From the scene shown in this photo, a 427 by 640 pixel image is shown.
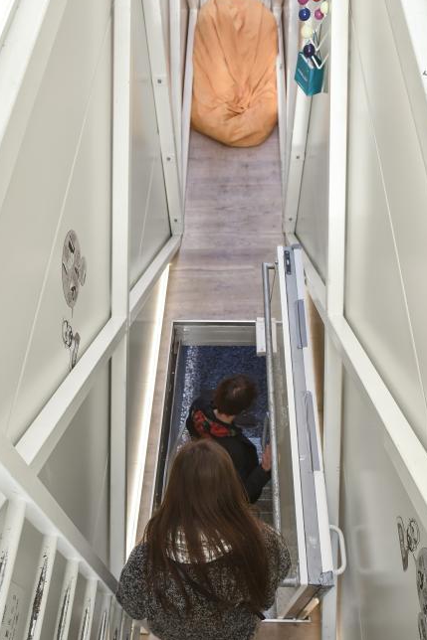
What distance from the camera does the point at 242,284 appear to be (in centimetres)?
421

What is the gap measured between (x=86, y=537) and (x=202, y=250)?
8.06 ft

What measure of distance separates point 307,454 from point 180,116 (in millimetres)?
2841

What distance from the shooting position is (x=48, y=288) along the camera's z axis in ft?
5.46

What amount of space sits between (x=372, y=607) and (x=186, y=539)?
799 millimetres

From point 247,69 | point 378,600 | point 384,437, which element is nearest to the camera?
point 384,437

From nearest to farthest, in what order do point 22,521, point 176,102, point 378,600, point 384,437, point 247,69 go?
1. point 22,521
2. point 384,437
3. point 378,600
4. point 176,102
5. point 247,69

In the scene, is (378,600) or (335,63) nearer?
(378,600)

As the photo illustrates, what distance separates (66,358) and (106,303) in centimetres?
54

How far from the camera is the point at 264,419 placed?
3891mm

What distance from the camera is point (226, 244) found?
14.5ft

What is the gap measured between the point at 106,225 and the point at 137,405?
1193 millimetres

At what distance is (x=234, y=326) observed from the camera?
13.3 feet

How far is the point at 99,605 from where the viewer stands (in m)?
1.98

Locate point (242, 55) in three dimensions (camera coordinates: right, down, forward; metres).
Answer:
(0.21, -1.96, 5.09)

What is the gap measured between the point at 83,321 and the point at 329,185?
102 cm

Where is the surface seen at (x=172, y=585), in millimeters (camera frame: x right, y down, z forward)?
(-106, 692, 1745)

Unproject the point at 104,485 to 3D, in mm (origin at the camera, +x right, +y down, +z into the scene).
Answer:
(-403, 610, 2482)

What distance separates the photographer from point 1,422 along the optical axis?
1386 millimetres

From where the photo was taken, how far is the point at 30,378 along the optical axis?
1.57 m

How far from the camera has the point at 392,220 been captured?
1742 mm

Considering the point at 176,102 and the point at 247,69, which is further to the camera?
the point at 247,69

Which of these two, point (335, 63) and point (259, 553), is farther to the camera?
point (335, 63)
